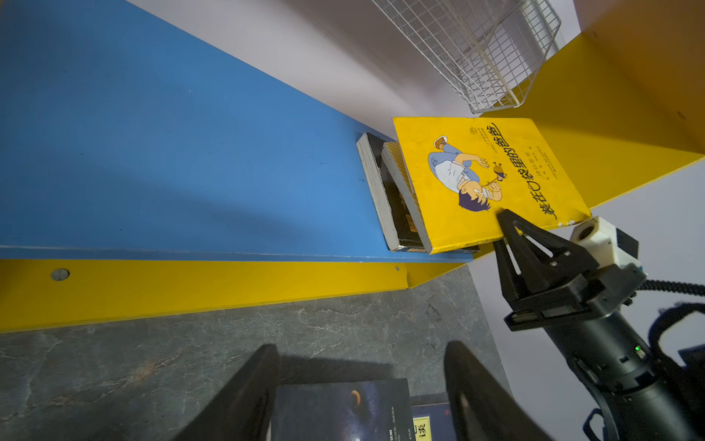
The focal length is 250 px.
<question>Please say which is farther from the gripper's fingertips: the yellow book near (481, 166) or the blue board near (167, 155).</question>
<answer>the yellow book</answer>
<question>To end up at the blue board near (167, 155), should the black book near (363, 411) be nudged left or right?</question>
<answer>left</answer>
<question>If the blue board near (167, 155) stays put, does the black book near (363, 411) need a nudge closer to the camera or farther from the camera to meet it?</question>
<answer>closer</answer>
